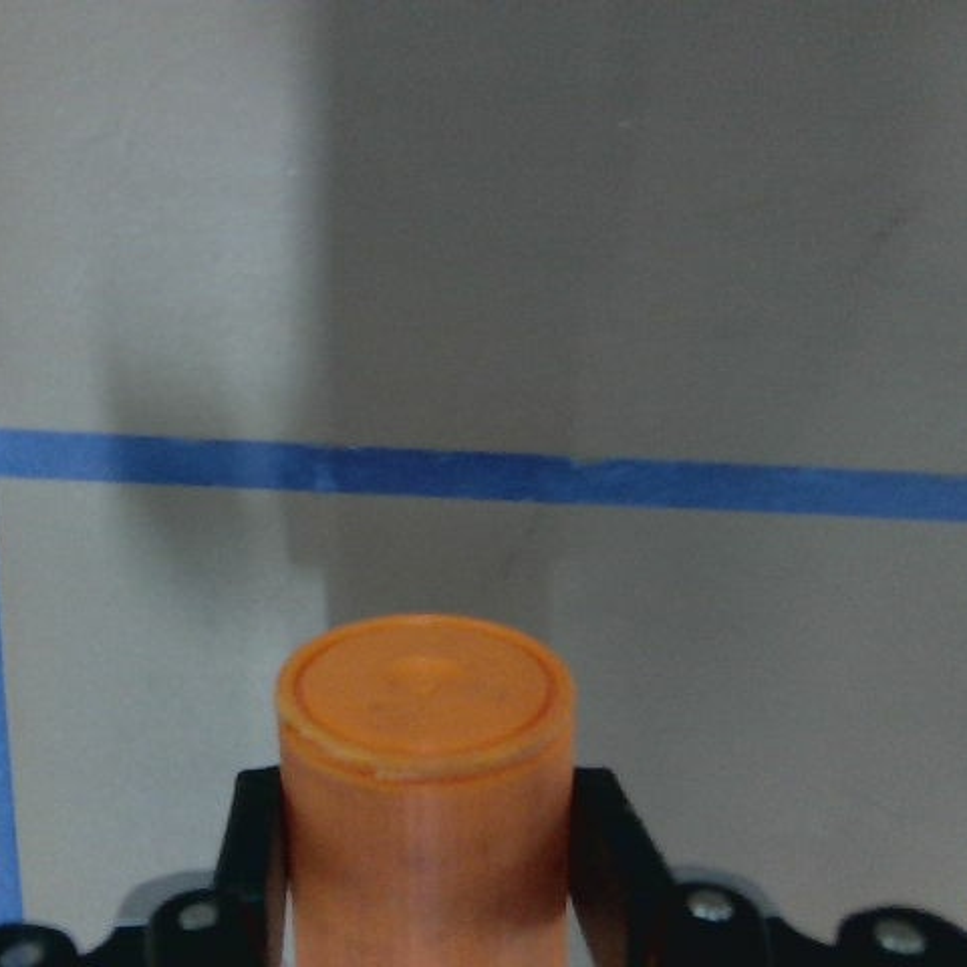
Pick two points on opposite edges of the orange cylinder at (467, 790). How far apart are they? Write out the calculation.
Real span ≈ 4.1 cm
Edge pixels: (285, 790), (571, 790)
Apparent span = 571 − 285 = 286 px
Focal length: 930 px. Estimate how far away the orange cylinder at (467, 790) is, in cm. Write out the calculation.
Distance from the camera = focal length × real span ÷ apparent span = 930 × 4.1 ÷ 286 = 13.3 cm
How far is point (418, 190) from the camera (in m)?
0.168
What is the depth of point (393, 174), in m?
0.167
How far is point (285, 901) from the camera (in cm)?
14.0
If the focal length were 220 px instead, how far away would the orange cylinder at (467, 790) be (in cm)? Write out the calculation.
Distance from the camera = focal length × real span ÷ apparent span = 220 × 4.1 ÷ 286 = 3.2 cm
